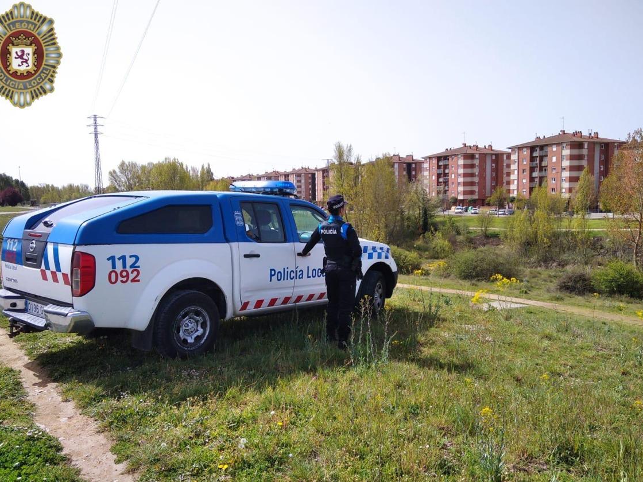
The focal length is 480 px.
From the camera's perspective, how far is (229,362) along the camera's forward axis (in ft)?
16.7

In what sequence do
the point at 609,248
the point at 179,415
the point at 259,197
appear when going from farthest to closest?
the point at 609,248 → the point at 259,197 → the point at 179,415

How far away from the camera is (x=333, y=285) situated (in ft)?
20.2

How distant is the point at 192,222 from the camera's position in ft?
18.1

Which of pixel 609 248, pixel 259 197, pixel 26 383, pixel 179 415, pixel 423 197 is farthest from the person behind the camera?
pixel 423 197

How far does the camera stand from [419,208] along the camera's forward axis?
54.5 metres

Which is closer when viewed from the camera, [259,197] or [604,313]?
[259,197]

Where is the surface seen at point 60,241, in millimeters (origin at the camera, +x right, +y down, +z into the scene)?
(-2568, 8, 4712)

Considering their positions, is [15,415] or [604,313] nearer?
[15,415]

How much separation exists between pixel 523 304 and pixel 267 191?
43.3ft

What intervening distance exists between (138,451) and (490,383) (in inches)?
128

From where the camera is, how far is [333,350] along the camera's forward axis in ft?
18.3

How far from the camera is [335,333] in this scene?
20.9ft

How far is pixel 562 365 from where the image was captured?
591 cm

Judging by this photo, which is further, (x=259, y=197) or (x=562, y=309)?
(x=562, y=309)

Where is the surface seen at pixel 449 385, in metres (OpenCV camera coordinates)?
(1.20, 1.35, 4.56)

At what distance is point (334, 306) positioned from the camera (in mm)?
6168

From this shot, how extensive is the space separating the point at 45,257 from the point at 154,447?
2603 millimetres

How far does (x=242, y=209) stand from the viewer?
240 inches

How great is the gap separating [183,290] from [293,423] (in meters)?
2.24

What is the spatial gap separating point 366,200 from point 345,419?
1855 inches

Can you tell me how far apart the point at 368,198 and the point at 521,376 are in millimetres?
45463

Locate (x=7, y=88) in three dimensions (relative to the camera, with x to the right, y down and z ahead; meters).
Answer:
(-5.73, -2.78, 8.73)
